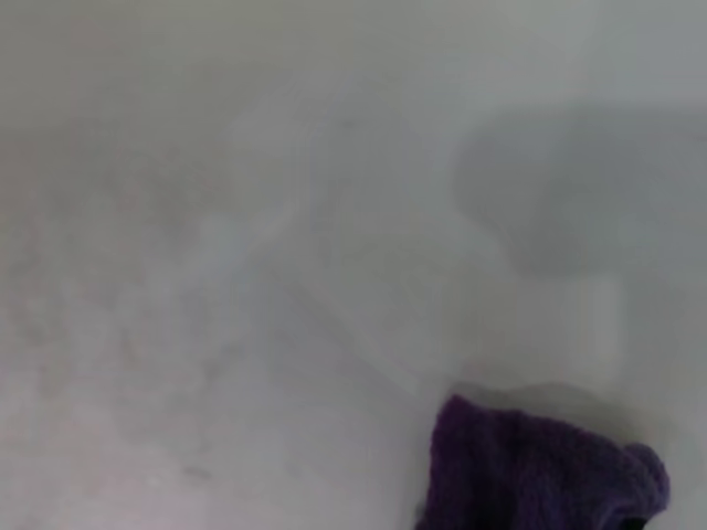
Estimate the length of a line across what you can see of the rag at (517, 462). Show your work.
True size: about 6.9 cm
Opposite edges: (431, 462), (662, 462)
Apparent size = 662 - 431 = 231 px
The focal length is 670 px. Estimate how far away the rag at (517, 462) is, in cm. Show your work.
Distance = focal length * true size / apparent size = 670 * 6.9 / 231 = 20.0 cm
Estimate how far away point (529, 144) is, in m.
0.224
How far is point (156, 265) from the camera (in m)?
0.209
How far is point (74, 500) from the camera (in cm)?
19.5
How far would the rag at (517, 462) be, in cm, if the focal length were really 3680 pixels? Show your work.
Distance = focal length * true size / apparent size = 3680 * 6.9 / 231 = 109.9 cm
